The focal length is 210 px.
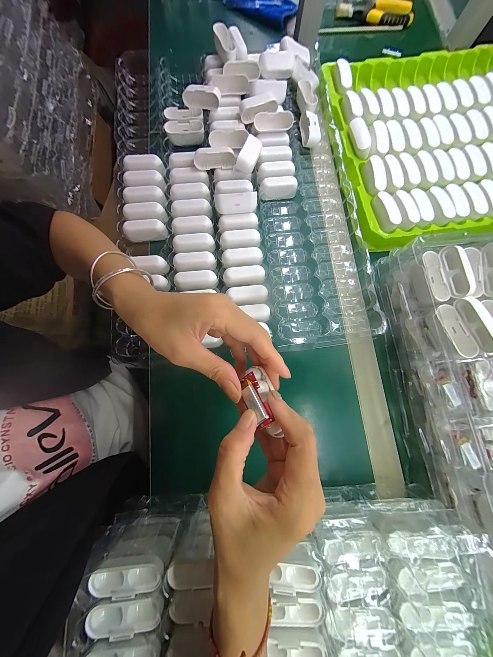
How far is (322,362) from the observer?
0.326 metres

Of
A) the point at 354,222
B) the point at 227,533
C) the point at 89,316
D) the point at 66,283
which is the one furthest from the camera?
the point at 89,316

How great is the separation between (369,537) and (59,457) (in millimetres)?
336

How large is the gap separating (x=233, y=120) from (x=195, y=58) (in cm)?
17.7

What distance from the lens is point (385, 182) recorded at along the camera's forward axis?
13.46 inches

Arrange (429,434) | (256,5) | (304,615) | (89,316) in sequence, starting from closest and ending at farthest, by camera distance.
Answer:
(304,615), (429,434), (256,5), (89,316)

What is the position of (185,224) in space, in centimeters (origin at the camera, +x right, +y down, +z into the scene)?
(-9.5, -16.3, 32.7)

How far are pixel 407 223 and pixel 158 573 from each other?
0.538 metres

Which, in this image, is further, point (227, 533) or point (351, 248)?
point (351, 248)

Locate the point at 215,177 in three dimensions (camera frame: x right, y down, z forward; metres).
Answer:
(-0.052, -0.250, 0.347)

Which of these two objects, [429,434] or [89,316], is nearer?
[429,434]

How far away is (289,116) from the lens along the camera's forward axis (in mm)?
340

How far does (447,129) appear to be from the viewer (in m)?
0.370

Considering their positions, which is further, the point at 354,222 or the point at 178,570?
the point at 354,222

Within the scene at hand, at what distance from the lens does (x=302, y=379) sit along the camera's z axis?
1.085 feet

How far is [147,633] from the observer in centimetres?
19.3

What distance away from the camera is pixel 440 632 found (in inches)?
8.00

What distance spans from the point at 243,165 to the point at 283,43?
26.7 centimetres

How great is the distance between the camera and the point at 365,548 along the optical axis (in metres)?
0.219

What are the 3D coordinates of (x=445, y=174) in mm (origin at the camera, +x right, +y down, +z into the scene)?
(334, -259, 352)

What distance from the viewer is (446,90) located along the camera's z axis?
38.4 centimetres

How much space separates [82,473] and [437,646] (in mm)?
390

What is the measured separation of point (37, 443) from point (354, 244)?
472 millimetres
